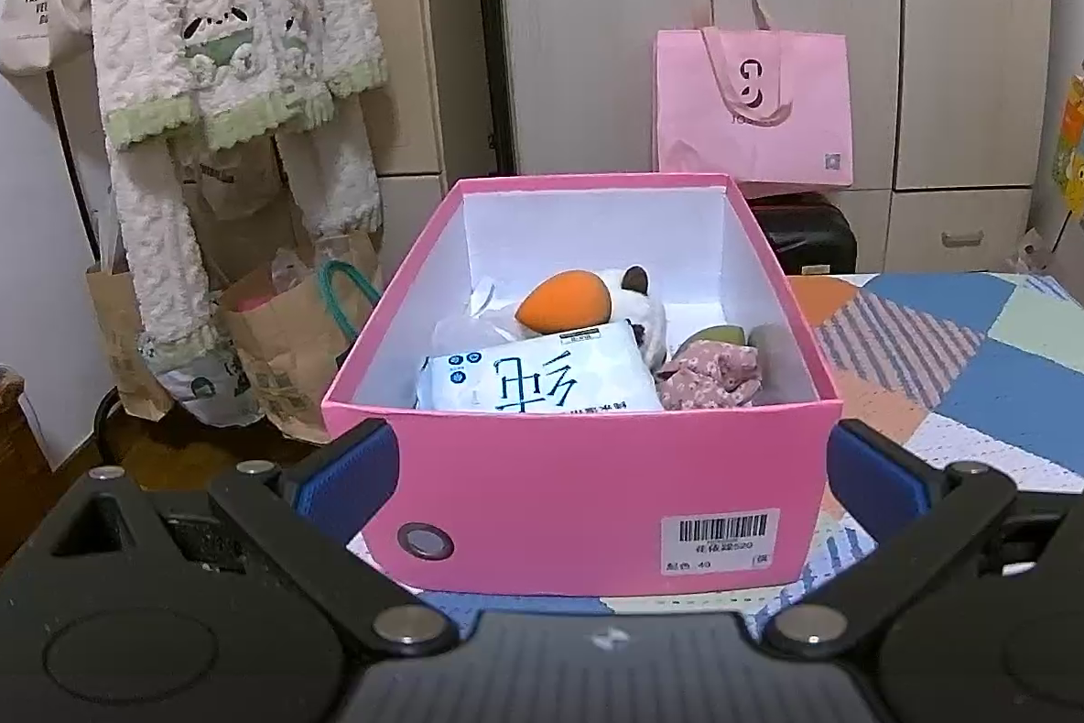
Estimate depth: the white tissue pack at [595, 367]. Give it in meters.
0.345 meters
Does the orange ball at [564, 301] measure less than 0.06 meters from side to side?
yes
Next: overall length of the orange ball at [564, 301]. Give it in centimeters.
5.3 centimeters
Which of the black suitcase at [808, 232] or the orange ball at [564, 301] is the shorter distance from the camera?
the orange ball
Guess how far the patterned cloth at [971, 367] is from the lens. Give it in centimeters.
43.4 centimeters
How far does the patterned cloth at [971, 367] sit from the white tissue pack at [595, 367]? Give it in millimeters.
281 millimeters
